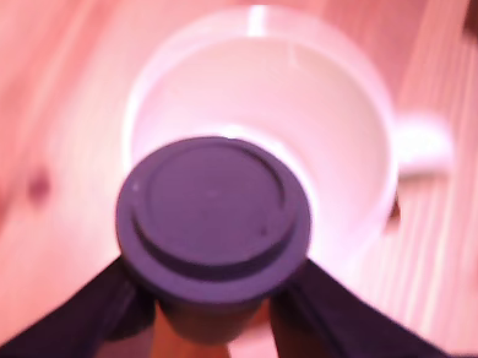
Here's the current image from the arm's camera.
How far should the jaws open to grab the capsule in centimeters? Round it.
3
Compute the depth of the capsule in camera coordinates. I need it in centimeters. Round it.
9
